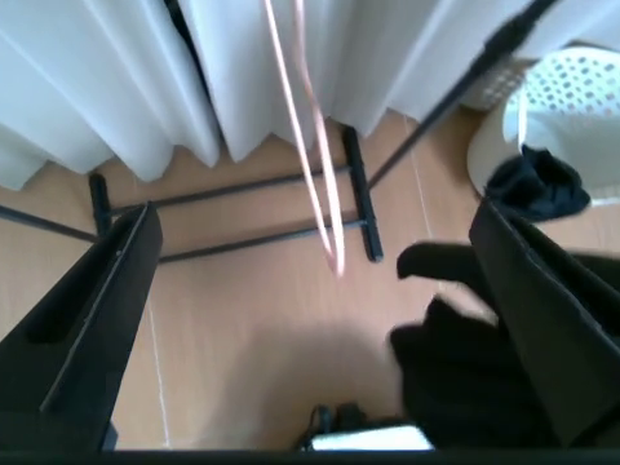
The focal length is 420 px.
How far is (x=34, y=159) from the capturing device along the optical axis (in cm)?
109.4

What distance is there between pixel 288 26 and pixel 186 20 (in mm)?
182

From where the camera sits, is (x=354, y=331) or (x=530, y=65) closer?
(x=530, y=65)

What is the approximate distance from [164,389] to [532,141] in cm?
129.1

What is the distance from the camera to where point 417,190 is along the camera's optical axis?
1274 millimetres

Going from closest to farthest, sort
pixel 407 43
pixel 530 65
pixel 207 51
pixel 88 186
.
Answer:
pixel 207 51
pixel 407 43
pixel 530 65
pixel 88 186

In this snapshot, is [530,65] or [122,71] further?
[530,65]

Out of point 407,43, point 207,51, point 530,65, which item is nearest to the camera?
point 207,51

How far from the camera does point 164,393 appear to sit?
1.12 m

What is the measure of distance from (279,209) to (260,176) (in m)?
0.12

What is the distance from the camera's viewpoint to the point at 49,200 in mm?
1175

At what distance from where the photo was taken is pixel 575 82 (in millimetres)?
1136

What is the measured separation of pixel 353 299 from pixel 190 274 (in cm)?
46.8

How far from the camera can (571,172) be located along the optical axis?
95.6 centimetres

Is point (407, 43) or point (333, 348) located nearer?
point (407, 43)

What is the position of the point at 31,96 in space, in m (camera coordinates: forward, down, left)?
(0.753, -0.255, 0.520)

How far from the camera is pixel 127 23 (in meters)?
0.61

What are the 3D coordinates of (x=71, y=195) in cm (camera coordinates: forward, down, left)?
(118.2, -10.7, 69.4)

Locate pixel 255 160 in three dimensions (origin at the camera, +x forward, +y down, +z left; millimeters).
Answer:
(1239, -212, 165)

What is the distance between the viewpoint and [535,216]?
1.00 metres

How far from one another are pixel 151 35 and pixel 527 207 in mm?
867

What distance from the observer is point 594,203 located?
1.00 m

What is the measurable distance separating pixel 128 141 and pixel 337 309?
700 mm
